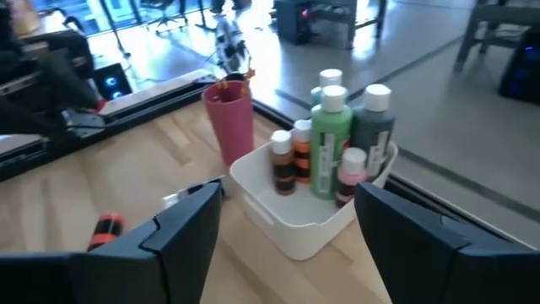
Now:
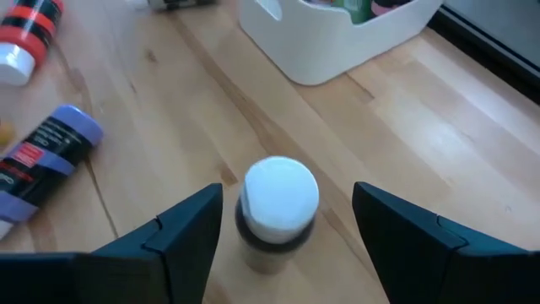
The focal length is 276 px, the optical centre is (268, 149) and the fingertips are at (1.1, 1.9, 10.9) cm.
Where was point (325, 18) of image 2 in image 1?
[301, 230]
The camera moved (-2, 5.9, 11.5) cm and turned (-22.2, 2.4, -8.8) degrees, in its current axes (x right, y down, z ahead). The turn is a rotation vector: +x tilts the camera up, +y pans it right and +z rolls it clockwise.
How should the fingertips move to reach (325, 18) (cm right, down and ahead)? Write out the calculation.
Same point in image 1: (301, 230)
Lens distortion: small
With the camera's turn undone = (301, 230) rotated by (22.2, -2.4, 8.8) degrees = (284, 124)
Shift in y = 124 - 18 = 106 px
Pixels from centre = 124 - 149 = -25 px
Depth = (focal length * move down - pixels from centre * move ahead) / shift = (276 * 5.9 - (-25) * 11.5) / 106 = (1628.4 - (-287.5)) / 106 = 1915.9 / 106 = 18.1 cm
Right of the camera = (x - centre x) * depth / focal length = (325 - 268) * 18.1 / 276 = 3.7 cm
Down from the camera = (y - centre y) * depth / focal length = (18 - 149) * 18.1 / 276 = -8.6 cm
Offset = (right, down, depth) - fingertips = (3.7, -8.6, 18.1) - (1.1, 1.9, 10.9) = (2.6, -10.5, 7.2) cm
Is that point where the fingertips would close? no
